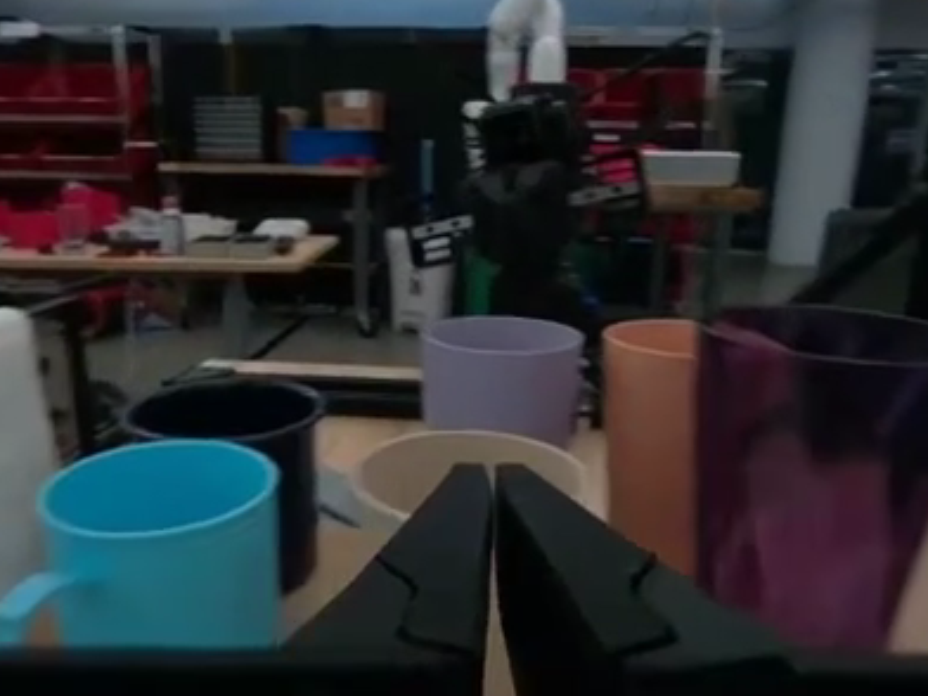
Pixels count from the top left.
how far from the light blue mug at pixel (140,593) are the gripper tips right now
Round it. -> Approximately 19 cm
sideways and vertical correction to aim the gripper at the handle at pixel (10,614)? Round it. -> Left by 14 cm, down by 10 cm
Can you tell me the distance from the gripper's fingers to the orange cup at pixel (668,413)? Round it. -> Approximately 26 cm
Robot, how far forward along the gripper's pointing direction is the handle at pixel (10,614) from your fingertips? Round it. -> Approximately 10 cm
